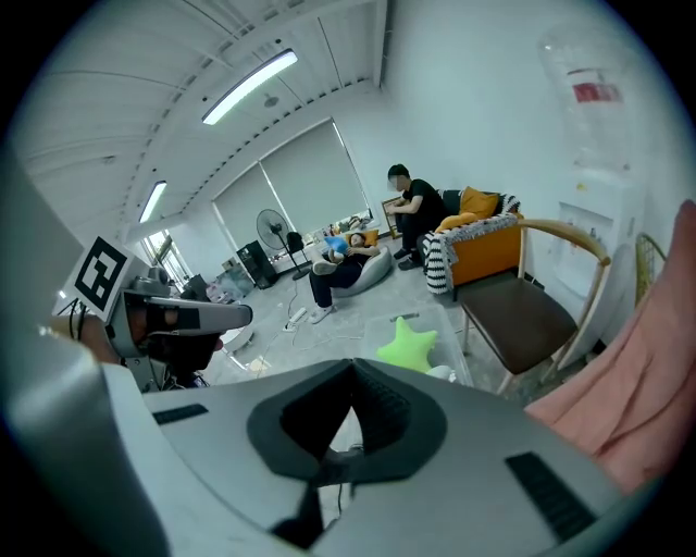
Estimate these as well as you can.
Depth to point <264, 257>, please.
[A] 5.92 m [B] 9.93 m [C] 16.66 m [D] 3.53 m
[D]
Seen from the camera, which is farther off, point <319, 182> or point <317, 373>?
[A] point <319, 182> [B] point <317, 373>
[A]
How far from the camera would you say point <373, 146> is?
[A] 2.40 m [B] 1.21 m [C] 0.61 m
[A]
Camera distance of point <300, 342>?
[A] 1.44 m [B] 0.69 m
[A]
